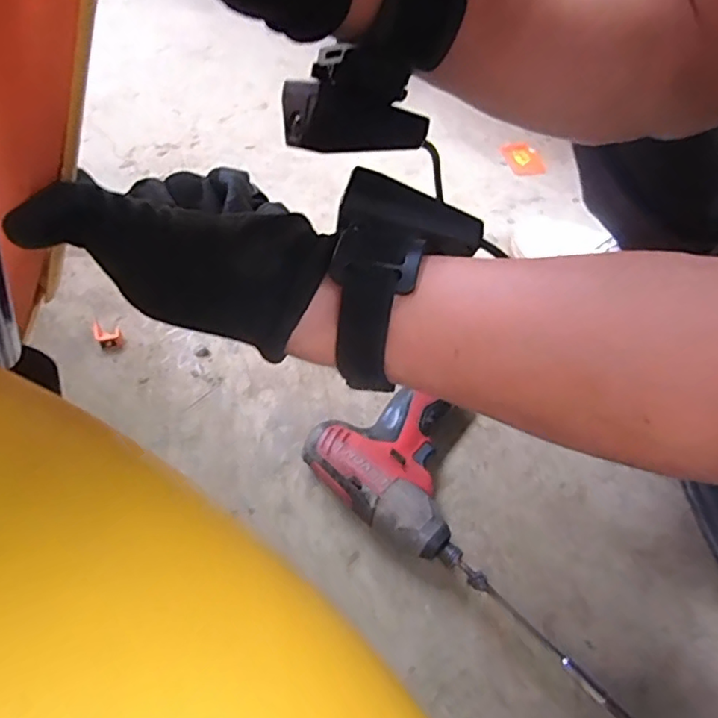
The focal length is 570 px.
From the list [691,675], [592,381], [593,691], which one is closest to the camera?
[592,381]

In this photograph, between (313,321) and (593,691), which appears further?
(593,691)

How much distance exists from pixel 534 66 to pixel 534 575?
1.293 ft

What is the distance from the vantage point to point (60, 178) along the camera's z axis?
0.755ft

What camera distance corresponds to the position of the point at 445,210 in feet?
0.879

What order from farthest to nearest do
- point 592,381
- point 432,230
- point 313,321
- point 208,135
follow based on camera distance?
point 208,135 > point 432,230 > point 313,321 > point 592,381

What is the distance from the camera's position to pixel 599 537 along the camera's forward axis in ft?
1.680

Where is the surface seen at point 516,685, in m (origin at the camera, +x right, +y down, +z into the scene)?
(0.123, 0.254, 0.442)

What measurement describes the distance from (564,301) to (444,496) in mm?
354

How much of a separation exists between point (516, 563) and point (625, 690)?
0.395ft

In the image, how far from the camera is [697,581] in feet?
1.611

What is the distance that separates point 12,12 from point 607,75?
0.245 m

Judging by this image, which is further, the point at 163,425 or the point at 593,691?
the point at 163,425

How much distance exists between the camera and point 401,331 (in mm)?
223

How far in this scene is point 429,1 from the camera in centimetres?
22.6

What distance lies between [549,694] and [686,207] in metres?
0.425

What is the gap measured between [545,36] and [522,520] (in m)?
0.406

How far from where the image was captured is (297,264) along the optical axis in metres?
0.245

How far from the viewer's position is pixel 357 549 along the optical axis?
0.491 meters

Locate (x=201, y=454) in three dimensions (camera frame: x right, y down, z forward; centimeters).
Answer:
(-14.9, 9.0, 53.5)

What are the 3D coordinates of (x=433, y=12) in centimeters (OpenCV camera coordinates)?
(3.0, -14.0, 22.9)

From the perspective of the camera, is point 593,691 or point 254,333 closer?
point 254,333

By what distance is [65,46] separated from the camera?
0.184 metres
